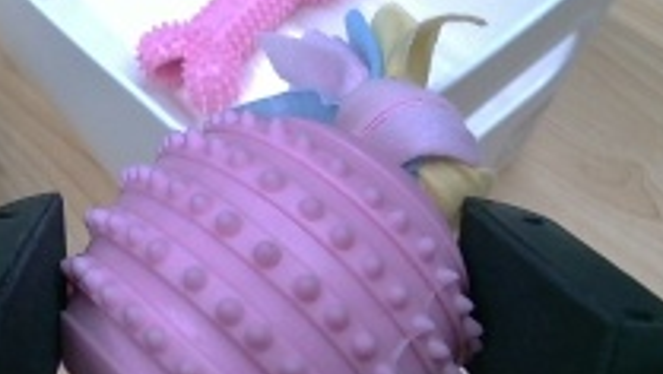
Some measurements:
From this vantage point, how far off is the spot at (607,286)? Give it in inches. 3.2 in
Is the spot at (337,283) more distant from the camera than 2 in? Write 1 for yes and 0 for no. 1
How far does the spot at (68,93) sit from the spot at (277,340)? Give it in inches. 7.8 in
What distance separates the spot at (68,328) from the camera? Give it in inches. 3.2 in
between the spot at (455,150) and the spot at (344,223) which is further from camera The spot at (455,150)
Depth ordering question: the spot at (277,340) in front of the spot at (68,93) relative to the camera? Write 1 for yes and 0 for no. 1
